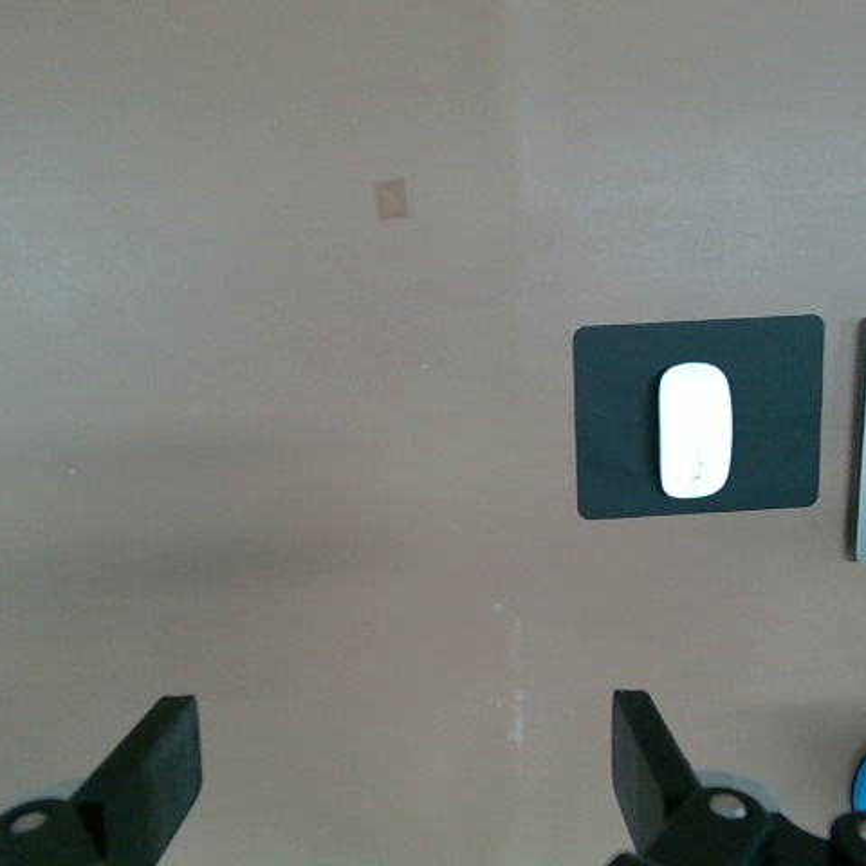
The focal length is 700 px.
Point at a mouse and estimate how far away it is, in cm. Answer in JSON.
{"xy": [693, 388], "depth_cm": 56.8}
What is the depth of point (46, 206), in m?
0.540
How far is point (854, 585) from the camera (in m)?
0.611
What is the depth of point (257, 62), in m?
0.524
